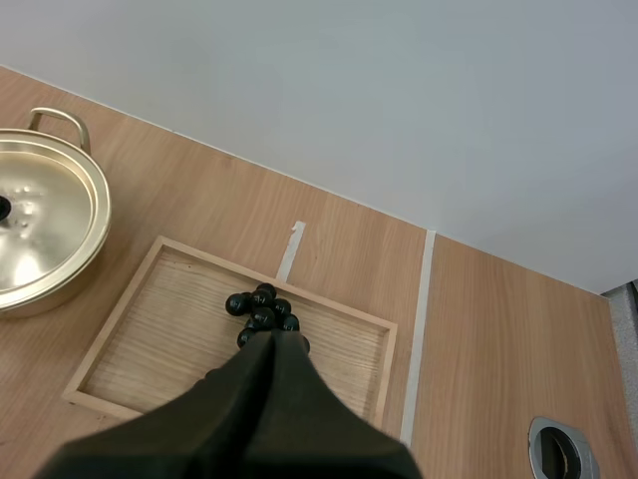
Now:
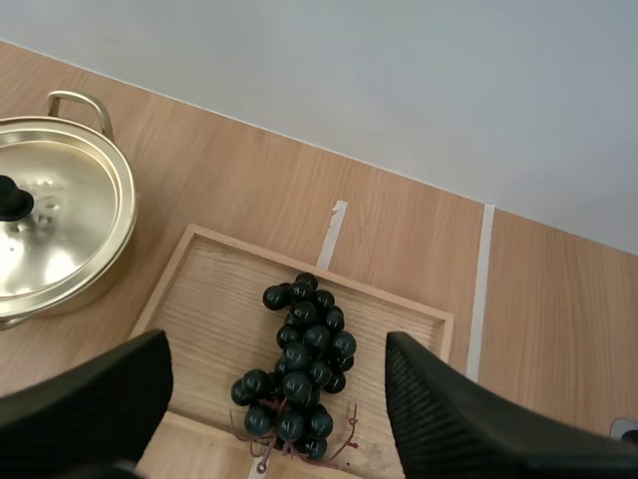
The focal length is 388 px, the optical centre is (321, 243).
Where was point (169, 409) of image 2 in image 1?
[133, 408]
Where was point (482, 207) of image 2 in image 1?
[425, 232]
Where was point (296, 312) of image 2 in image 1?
[256, 317]
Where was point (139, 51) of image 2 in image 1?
[118, 77]
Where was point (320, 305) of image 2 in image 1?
[278, 312]
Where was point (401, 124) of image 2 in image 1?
[354, 156]
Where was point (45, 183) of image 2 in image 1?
[23, 190]
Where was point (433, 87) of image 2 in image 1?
[381, 126]
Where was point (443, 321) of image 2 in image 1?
[387, 330]
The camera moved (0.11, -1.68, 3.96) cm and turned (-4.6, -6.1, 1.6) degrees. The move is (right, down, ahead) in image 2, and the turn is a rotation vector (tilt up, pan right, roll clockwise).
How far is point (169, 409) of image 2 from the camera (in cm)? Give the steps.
In image 1: (133, 408)
Lens distortion: small
Without the rotation = (133, 408) rotated by (4.6, 6.1, -1.6) degrees = (190, 370)
Parallax in y = 370 - 409 = -39 px
Pixels from centre = 370 - 243 = 127 px
Depth = (focal length · move down - pixels from centre · move ahead) / parallax = (388 · (-1.68) - 127 · 3.96) / (-39) = (-651.84 - 502.92) / (-39) = -1154.76 / (-39) = 29.6 cm
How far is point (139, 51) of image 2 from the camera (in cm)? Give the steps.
In image 1: (118, 77)
Lens distortion: small
Without the rotation = (118, 77) rotated by (4.6, 6.1, -1.6) degrees = (157, 53)
Parallax in x = 157 - 139 = 18 px
Pixels from centre = 157 - 321 = -164 px
Depth = (focal length · move right - pixels from centre · move ahead) / parallax = (388 · 0.11 - (-164) · 3.96) / 18 = (42.68 - (-649.44)) / 18 = 692.12 / 18 = 38.5 cm
